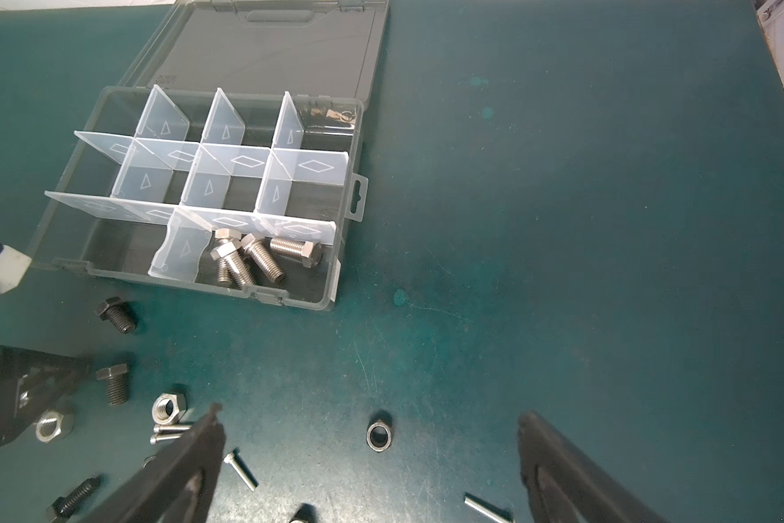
Operator: Relative to the gripper, which way, right or left in the camera view, is the small nut near x=169, y=406's sideways misalignment?
Robot: left
Operator: For the small nut near x=169, y=406 to be deleted by the crop, which half of the frame should be trimmed off, left or right?
Robot: left
Operator: Between the thin silver screw near x=231, y=460 and the image centre, which has the smaller pixel x-coordinate, the object or the centre?
Robot: the object
Operator: With 12 o'clock as straight ahead, which is closer to the direction of the thin silver screw near x=231, y=460 for a viewer in front of the camera looking back at it: 9 o'clock or 3 o'clock?
Robot: 3 o'clock
